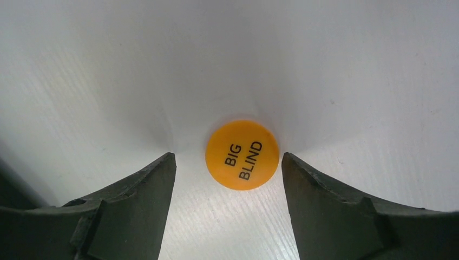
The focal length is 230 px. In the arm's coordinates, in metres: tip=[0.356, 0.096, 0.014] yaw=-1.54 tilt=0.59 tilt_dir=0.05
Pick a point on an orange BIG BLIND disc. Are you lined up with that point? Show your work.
Orange BIG BLIND disc: pixel (243, 148)
Spot straight below the gripper: (229, 156)
Error right in the image: about 0.009 m
Error up in the image: about 0.006 m
Image right, in the arm's axes = (cos(yaw), sin(yaw)) = (cos(-1.54), sin(-1.54)) = (0.031, -1.000)
Image up, in the arm's axes = (-sin(yaw), cos(yaw)) = (1.000, 0.031)
Move = error right * image right + error up * image up = 0.009 * (0.031, -1.000) + 0.006 * (1.000, 0.031) = (0.006, -0.009) m
Target = tip + move = (0.356, 0.096) + (0.006, -0.009) = (0.362, 0.087) m
Length of the move = sqrt(0.006^2 + (-0.009)^2) = 0.011 m
Lined up (within 0.02 m)? 0.011 < 0.02, so yes
